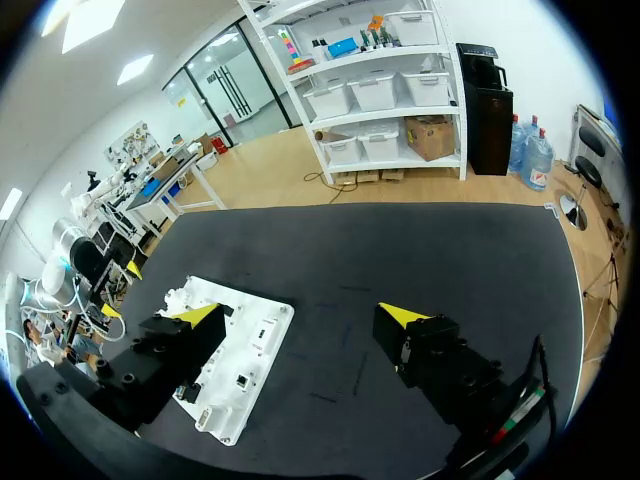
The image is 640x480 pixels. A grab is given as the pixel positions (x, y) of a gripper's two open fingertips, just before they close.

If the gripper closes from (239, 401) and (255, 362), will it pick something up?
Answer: Yes

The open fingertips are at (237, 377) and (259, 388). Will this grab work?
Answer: Yes

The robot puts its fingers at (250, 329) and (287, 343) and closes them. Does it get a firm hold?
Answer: Yes

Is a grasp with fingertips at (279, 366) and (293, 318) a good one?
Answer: No

